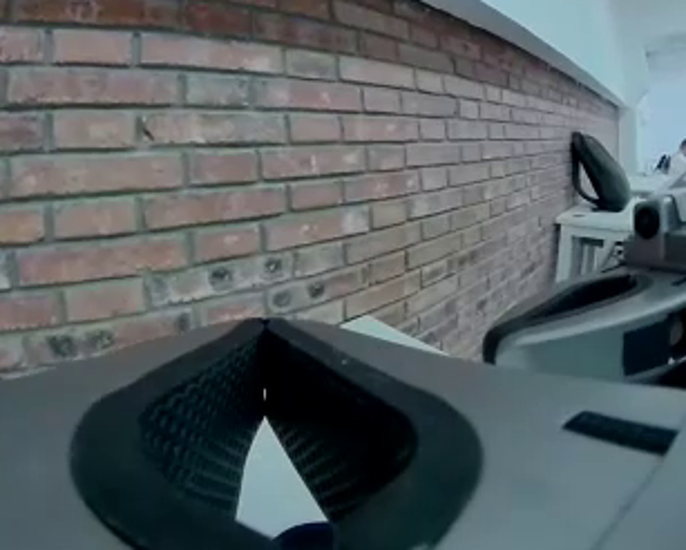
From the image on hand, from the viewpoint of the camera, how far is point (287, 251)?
621 millimetres

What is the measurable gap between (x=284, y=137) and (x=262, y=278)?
257mm

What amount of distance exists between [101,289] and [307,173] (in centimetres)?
40.3

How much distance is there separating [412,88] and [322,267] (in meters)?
0.48

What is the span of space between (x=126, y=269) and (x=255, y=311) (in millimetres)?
242

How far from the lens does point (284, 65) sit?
1.685ft

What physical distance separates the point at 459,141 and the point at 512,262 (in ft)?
1.95

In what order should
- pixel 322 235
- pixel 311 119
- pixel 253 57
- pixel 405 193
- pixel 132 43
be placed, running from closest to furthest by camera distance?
1. pixel 132 43
2. pixel 253 57
3. pixel 311 119
4. pixel 322 235
5. pixel 405 193

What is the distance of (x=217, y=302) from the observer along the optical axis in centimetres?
55.9

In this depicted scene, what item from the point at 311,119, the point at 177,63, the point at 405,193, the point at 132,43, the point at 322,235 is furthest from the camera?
the point at 405,193

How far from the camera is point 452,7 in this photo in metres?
0.63

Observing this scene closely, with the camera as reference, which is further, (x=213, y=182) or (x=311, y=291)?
(x=311, y=291)

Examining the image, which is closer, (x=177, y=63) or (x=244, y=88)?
(x=177, y=63)

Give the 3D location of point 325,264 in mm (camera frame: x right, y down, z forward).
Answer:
(-35, -19, 689)

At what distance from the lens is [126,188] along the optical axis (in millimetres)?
409

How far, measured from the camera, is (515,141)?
3.799 ft

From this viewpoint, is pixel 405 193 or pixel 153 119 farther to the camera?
pixel 405 193

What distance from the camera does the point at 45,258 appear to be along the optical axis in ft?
1.20

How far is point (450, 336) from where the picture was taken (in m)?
1.09

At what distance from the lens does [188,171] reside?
462 millimetres

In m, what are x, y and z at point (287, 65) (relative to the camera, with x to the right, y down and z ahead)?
(-0.088, -0.367, 0.516)

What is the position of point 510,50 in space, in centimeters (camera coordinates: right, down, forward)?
(67.7, -77.4, 105.8)

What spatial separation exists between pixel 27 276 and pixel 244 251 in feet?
1.12
